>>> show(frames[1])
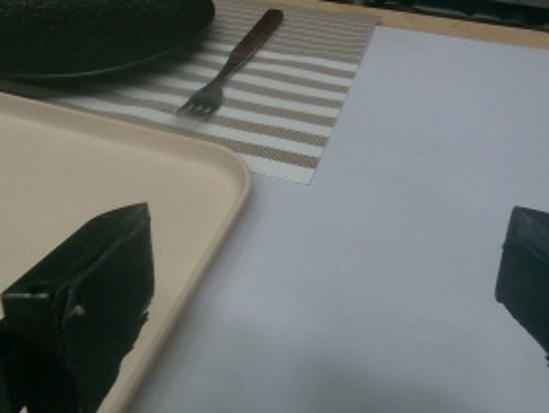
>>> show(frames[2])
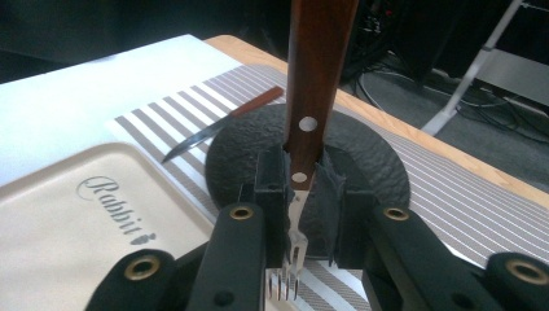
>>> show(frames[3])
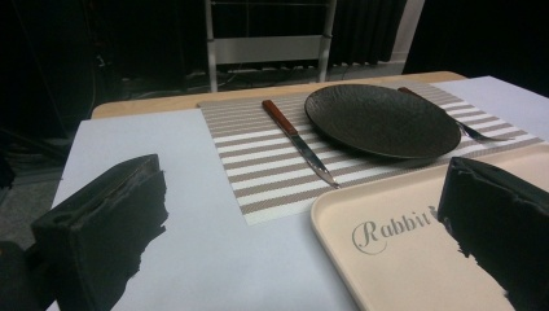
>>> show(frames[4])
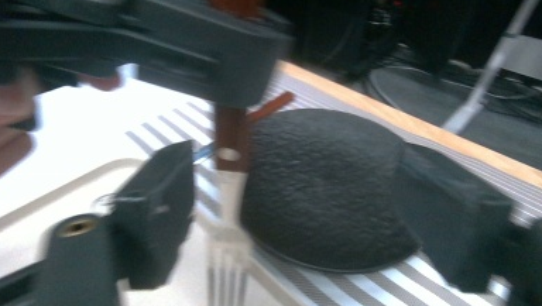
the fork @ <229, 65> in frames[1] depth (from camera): 33.0 cm.
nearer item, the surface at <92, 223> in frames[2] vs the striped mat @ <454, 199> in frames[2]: The surface at <92, 223> in frames[2].
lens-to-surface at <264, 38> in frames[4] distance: 8.0 cm.
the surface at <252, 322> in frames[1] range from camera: 18.2 cm.
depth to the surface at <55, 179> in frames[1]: 24.2 cm.
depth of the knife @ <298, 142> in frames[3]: 35.7 cm.
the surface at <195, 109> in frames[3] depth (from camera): 42.5 cm.
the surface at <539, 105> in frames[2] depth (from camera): 161.2 cm.
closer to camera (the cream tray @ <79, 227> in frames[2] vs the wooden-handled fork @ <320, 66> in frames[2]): The wooden-handled fork.
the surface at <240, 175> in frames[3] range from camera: 30.5 cm.
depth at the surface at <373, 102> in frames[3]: 44.8 cm.
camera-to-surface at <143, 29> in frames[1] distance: 36.7 cm.
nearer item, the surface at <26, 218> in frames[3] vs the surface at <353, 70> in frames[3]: The surface at <26, 218> in frames[3].
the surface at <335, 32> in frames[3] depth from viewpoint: 230.3 cm.
